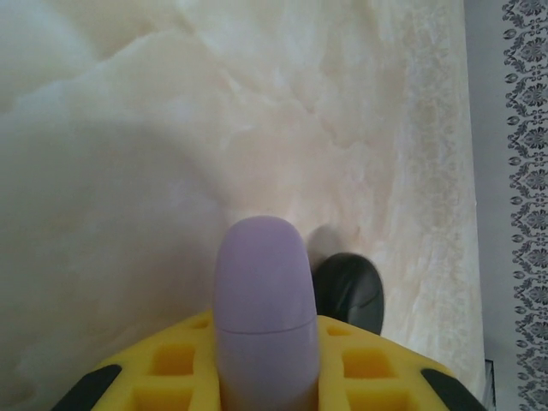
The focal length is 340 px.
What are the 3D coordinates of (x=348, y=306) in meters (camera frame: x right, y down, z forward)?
(0.032, 0.039, 0.131)

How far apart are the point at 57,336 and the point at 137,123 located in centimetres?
5.2

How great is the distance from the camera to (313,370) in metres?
0.063

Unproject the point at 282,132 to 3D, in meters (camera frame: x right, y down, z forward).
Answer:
(0.005, -0.030, 0.132)

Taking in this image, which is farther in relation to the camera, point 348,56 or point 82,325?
point 348,56

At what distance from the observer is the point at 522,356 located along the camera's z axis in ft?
1.787

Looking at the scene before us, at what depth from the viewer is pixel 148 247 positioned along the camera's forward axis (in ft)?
0.288

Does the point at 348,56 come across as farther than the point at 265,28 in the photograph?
Yes

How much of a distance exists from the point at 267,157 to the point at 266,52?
0.130ft

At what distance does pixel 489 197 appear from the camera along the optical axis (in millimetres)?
524

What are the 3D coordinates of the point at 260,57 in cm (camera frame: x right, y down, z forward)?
(-0.3, -5.5, 12.3)

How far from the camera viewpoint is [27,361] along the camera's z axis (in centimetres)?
6.7

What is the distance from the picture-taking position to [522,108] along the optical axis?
475 mm

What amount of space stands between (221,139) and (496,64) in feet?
1.779

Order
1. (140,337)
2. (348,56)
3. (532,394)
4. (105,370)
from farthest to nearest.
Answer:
(532,394), (348,56), (140,337), (105,370)

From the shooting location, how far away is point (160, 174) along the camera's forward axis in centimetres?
9.1

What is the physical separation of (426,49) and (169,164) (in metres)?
0.291

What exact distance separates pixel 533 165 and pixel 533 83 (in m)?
0.114

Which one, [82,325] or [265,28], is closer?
[82,325]

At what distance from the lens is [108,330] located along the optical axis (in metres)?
0.079

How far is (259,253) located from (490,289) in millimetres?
625

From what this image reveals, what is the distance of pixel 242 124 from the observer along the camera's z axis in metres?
0.115

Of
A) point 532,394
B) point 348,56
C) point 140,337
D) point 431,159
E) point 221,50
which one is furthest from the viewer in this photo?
point 532,394
